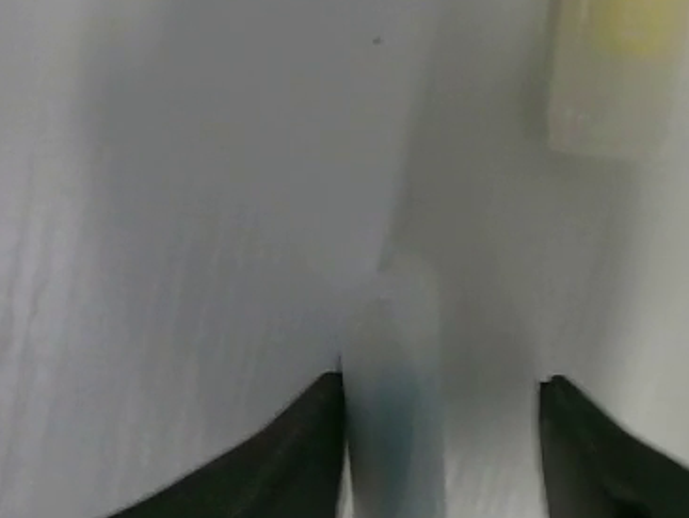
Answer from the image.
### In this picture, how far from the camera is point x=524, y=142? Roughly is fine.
Approximately 6 inches.

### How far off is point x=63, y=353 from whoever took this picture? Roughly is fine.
Approximately 6 inches.

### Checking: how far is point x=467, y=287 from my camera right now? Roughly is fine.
Approximately 6 inches.

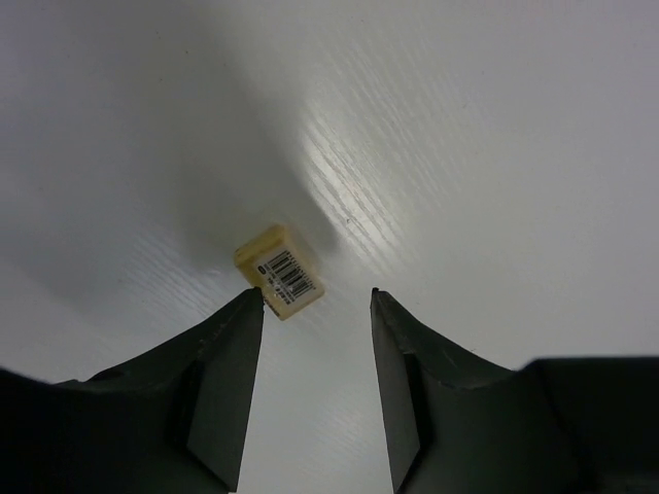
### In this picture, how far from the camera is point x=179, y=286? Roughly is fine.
Approximately 6 inches.

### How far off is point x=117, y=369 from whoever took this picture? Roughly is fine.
Approximately 3 inches.

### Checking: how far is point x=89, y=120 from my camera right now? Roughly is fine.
Approximately 5 inches.

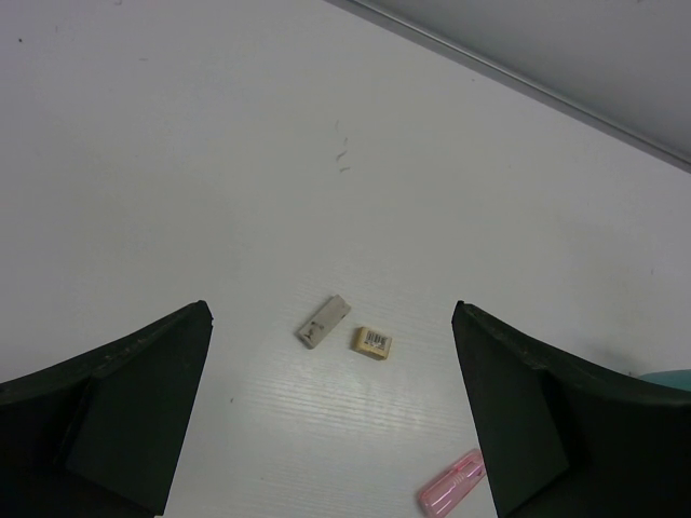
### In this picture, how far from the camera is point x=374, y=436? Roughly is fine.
Approximately 15 inches.

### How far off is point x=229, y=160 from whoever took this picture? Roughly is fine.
Approximately 17 inches.

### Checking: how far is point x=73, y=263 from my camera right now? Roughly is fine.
Approximately 14 inches.

